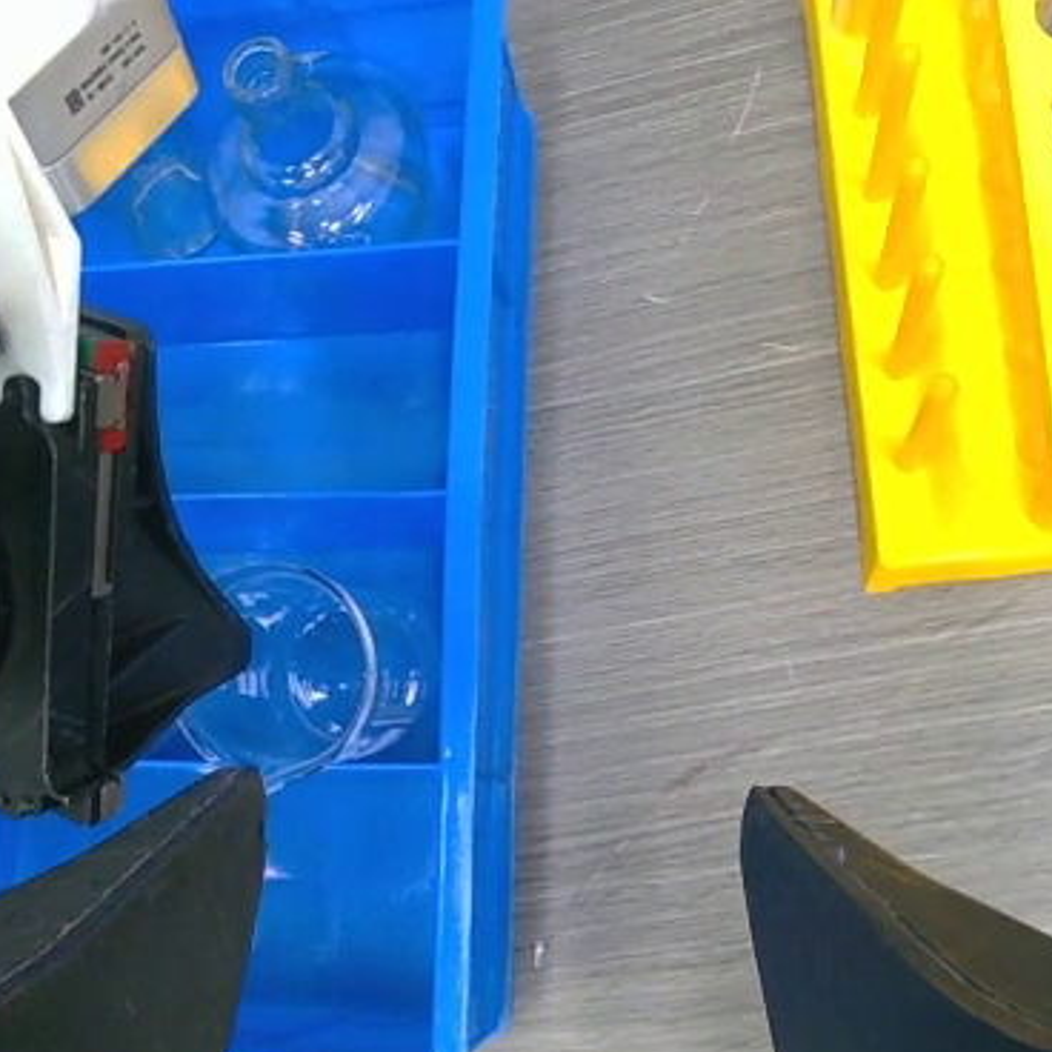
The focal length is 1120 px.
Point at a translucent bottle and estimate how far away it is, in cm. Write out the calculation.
Position in the image: (321, 161)
Opposite edges: (218, 144), (424, 144)
Span in pixels = 424 - 218 = 206 px
Actual span ≈ 6.8 cm
Distance from the camera = focal length × actual span / span in pixels = 1120 × 6.8 / 206 = 37.0 cm
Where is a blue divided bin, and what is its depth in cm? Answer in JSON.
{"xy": [347, 384], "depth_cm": 41.2}
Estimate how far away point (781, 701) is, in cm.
37.3
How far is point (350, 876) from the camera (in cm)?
38.7
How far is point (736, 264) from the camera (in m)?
0.398
